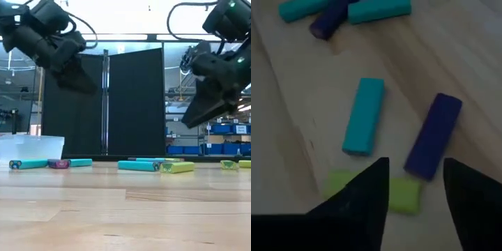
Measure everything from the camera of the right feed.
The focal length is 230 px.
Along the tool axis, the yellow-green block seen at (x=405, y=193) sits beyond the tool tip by 4.8 cm.
